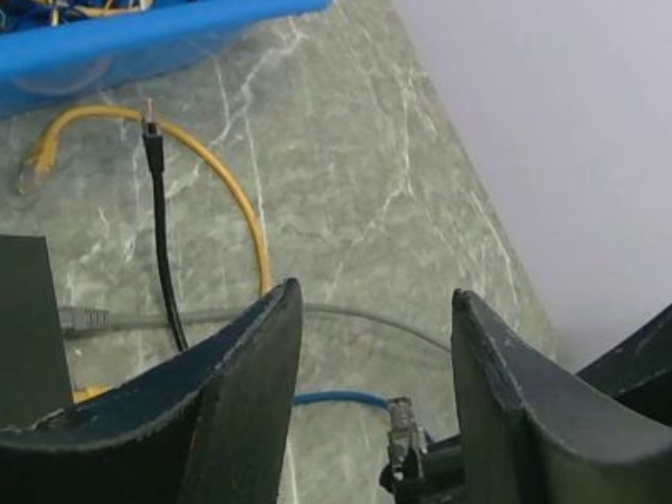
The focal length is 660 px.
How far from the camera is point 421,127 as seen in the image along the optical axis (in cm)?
78.3

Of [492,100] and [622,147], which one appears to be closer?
[622,147]

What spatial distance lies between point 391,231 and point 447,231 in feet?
0.350

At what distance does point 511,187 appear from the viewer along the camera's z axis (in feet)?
2.737

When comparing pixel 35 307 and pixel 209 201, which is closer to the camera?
pixel 35 307

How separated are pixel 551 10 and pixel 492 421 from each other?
2.614 ft

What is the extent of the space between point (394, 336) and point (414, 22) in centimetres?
51.2

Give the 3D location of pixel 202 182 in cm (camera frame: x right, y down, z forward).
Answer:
(-9.6, -5.1, 48.8)

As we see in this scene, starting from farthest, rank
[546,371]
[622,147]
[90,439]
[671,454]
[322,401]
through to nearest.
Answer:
[622,147] > [322,401] > [546,371] > [90,439] > [671,454]

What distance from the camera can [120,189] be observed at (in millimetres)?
434

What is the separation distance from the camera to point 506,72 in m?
0.818

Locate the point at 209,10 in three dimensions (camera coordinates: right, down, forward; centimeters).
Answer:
(-6.9, -13.3, 36.1)

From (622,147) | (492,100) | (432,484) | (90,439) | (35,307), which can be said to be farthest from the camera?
(492,100)

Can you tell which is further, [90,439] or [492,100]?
[492,100]

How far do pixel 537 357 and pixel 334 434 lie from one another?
0.393 metres

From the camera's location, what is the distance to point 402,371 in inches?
22.04

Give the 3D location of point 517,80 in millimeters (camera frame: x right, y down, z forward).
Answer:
(233, -219, 810)

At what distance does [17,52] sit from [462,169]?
0.621 metres

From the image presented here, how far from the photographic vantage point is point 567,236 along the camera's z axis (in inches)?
31.27

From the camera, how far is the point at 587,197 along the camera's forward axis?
2.536 feet

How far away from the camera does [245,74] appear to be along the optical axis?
57.8cm

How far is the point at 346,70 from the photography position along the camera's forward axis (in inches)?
27.88

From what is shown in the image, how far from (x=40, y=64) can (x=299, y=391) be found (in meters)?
0.279
